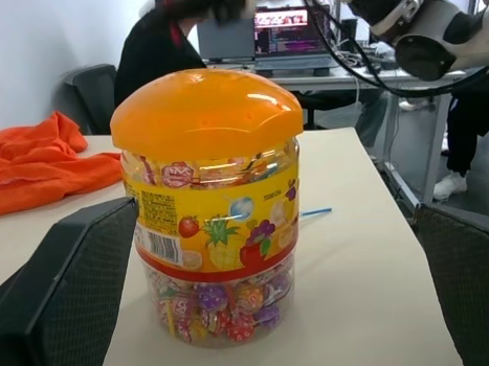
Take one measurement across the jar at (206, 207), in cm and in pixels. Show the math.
True size ≈ 20.1 cm
Endpoints: (206, 69), (206, 344)
Size in the image = 344 - 69 = 275 px
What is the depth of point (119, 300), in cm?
8.8
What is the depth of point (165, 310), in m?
0.314
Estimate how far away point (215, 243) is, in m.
0.270
